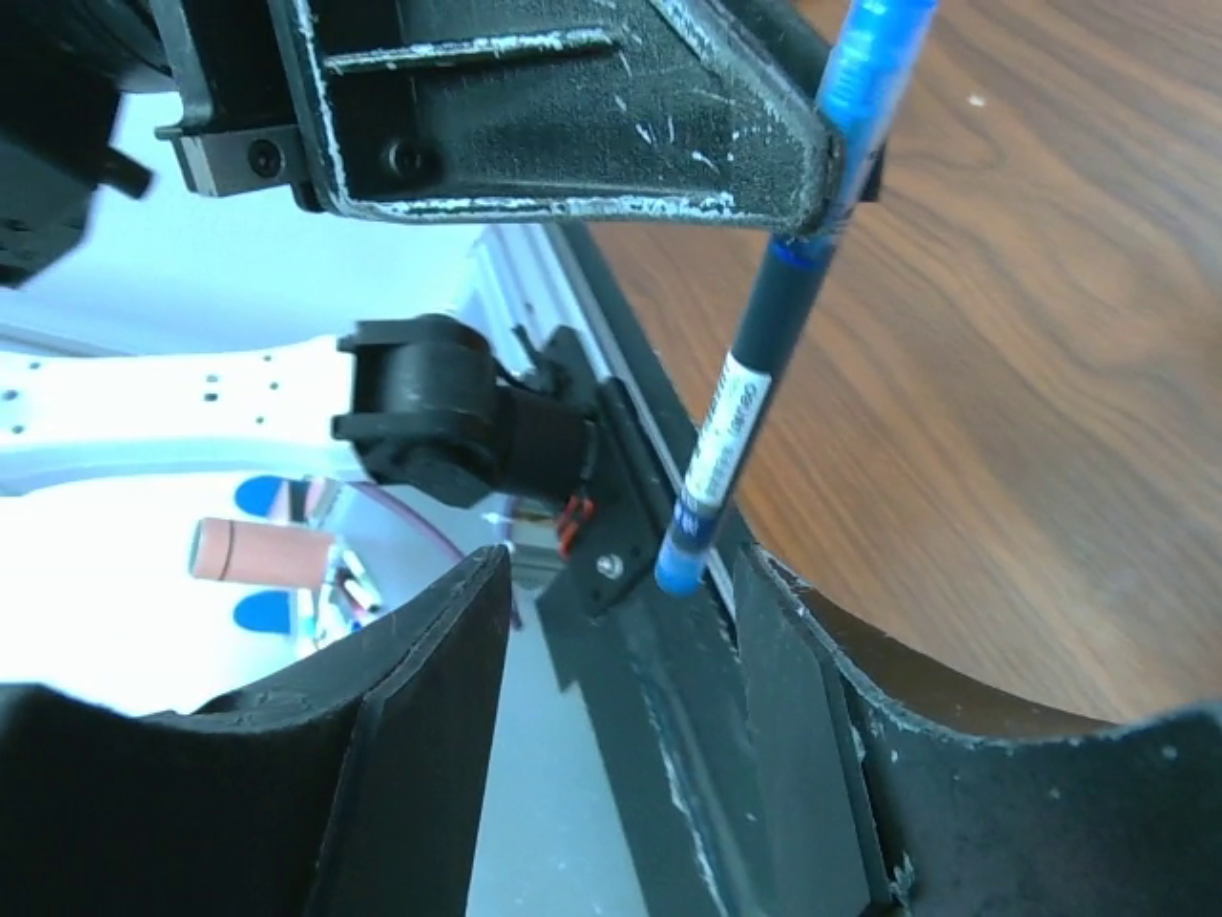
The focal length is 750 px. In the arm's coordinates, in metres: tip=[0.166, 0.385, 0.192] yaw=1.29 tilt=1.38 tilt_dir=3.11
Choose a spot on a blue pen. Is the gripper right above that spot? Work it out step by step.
Blue pen: at (881, 42)
Where the gripper would land: (1029, 647)
Gap right in the image: about 0.085 m (measured in the arm's xy plane; from this camera angle, the point appears left of the landing spot)
Gap up in the image: about 0.038 m
Image right, in the arm's axes = (cos(yaw), sin(yaw)) = (cos(1.29), sin(1.29)) = (0.277, 0.961)
Image up, in the arm's axes = (-sin(yaw), cos(yaw)) = (-0.961, 0.277)
Move = gap right * image right + gap up * image up = 0.085 * (0.277, 0.961) + 0.038 * (-0.961, 0.277) = (-0.013, 0.092) m
Goal = tip + move = (0.166, 0.385) + (-0.013, 0.092) = (0.153, 0.477) m
Distance to move = sqrt((-0.013)^2 + 0.092^2) = 0.093 m
Lined up (within 0.02 m)? 0.093 >= 0.02, so no
